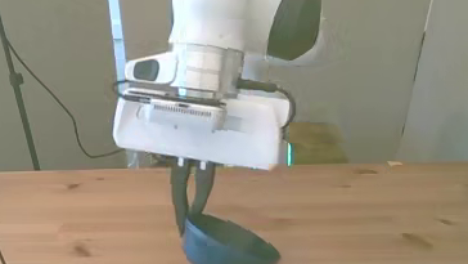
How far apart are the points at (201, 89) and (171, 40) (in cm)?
6.4
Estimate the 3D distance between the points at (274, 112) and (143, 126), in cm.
15.3
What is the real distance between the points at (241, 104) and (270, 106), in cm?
3.2
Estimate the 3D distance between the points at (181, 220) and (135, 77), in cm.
17.5
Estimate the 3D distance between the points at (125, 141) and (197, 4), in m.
0.175
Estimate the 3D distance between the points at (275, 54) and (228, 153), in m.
0.152
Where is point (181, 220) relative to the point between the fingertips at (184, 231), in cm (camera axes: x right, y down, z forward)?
-0.3, -1.3, -1.4
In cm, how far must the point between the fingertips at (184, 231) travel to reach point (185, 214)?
2.7
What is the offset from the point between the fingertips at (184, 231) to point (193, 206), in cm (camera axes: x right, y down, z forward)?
1.1, -3.0, -2.2
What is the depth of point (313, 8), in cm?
58.3
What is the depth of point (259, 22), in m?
0.591
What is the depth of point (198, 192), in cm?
59.5
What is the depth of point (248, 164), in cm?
56.4
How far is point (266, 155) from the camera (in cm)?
55.5
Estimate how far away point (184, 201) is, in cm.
60.2
